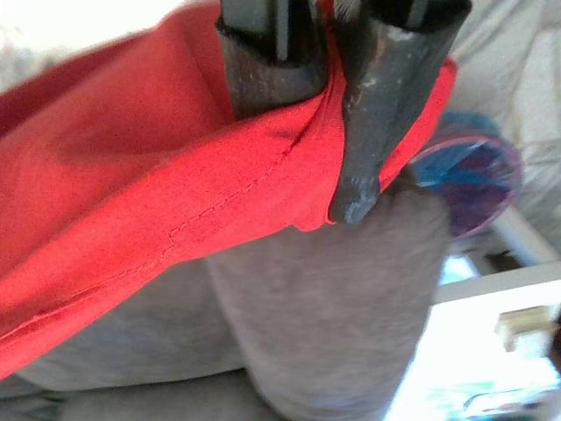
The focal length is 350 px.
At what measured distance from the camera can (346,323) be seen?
0.371m

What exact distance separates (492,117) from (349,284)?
0.764 meters

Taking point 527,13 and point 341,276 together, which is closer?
point 341,276

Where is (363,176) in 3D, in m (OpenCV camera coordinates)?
(0.016, -0.007, 0.067)

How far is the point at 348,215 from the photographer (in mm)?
82

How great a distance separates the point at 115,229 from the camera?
0.069 meters

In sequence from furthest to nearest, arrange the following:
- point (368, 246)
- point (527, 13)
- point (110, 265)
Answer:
point (527, 13) > point (368, 246) > point (110, 265)

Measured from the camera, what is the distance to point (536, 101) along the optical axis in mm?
839

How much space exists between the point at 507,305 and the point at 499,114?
0.465 meters

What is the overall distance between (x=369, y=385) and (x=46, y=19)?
86.3 cm

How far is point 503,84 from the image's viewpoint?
80.8cm

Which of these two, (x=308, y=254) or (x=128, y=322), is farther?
(x=128, y=322)

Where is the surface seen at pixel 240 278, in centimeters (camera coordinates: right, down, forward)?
(-4.6, 7.0, 37.4)

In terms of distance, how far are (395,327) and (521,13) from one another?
72.5cm

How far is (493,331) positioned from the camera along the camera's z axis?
2.802 feet

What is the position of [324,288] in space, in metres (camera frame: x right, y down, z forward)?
(0.041, 0.074, 0.340)

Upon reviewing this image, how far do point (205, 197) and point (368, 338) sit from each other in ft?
1.237

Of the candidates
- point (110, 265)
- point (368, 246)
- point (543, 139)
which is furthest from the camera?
point (543, 139)

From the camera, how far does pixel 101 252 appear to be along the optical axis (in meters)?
0.074

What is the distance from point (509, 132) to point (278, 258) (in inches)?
33.42

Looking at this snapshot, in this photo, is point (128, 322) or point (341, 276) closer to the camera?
point (341, 276)

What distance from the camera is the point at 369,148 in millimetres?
61

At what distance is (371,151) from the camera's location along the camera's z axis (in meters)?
0.062
